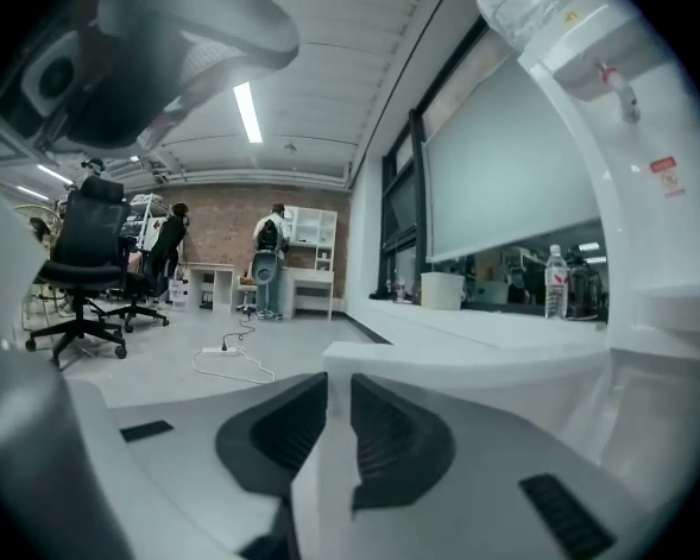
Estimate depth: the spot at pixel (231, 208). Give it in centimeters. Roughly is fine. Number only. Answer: 302
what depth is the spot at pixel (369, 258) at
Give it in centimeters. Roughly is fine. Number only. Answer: 237
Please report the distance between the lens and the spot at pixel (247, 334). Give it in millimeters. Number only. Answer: 1421
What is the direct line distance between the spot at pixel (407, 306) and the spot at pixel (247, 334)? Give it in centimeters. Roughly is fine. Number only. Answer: 137
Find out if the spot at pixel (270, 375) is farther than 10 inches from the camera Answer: Yes
